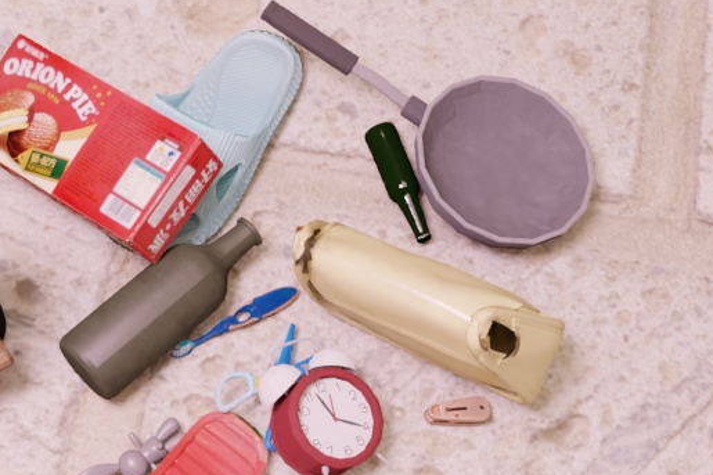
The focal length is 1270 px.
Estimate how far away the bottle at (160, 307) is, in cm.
115.2
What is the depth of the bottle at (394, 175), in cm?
121.8
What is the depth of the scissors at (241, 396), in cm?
115.0
